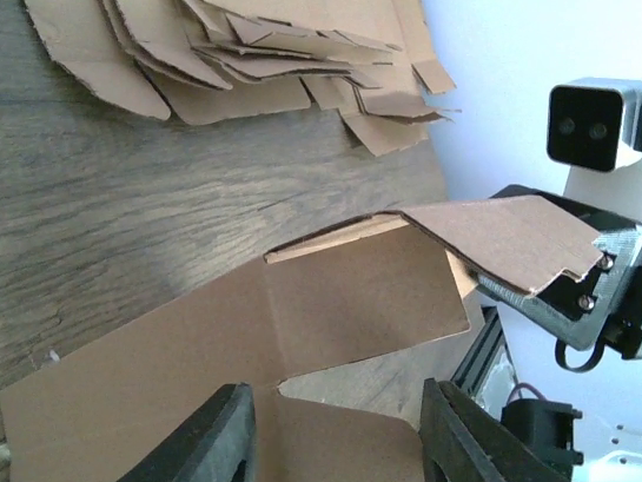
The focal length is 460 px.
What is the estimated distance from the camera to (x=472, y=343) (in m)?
0.706

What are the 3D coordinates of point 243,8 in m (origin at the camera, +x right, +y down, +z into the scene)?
(-0.067, -0.201, 0.400)

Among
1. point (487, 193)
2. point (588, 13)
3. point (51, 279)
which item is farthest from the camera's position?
point (487, 193)

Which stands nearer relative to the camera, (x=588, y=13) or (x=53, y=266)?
(x=53, y=266)

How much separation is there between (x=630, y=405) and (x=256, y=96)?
0.761 meters

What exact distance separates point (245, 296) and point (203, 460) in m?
0.067

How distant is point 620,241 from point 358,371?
11.97 inches

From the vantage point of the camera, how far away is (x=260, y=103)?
0.395 m

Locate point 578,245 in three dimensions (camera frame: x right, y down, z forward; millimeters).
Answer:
(85, 2, 148)

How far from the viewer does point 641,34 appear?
0.591 metres

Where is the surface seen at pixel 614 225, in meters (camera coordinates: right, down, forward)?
(0.134, -0.007, 0.205)

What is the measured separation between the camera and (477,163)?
75.3cm

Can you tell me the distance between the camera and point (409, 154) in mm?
649

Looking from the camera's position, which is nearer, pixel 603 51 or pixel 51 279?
pixel 51 279

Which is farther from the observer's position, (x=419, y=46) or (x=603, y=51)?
(x=419, y=46)

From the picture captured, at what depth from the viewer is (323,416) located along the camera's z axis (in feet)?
0.350

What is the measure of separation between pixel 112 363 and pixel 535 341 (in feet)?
2.559

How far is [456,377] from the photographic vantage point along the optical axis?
630mm

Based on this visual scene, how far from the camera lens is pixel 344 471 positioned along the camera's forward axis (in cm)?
10.0

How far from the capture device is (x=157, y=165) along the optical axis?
32.2 cm

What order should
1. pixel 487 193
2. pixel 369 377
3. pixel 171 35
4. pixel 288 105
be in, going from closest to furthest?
pixel 171 35 < pixel 288 105 < pixel 369 377 < pixel 487 193

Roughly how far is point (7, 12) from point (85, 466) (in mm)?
249

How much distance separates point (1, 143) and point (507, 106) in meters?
0.666
